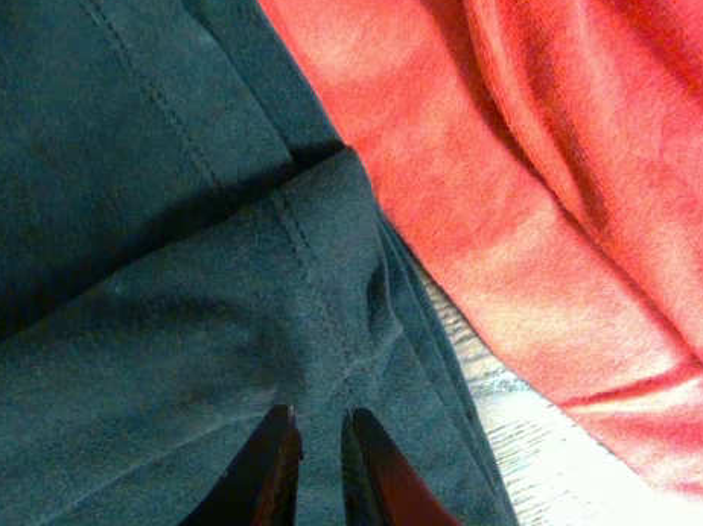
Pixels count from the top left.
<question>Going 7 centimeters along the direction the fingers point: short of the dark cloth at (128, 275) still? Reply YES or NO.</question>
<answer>NO</answer>
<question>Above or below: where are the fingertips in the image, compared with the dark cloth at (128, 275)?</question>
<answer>In the image, the fingertips are below the dark cloth at (128, 275).</answer>
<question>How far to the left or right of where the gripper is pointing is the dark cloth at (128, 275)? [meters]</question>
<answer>That's 0.046 meters to the left.</answer>
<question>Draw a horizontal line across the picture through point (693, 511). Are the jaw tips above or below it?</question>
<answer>In the picture, the jaw tips are above point (693, 511).</answer>
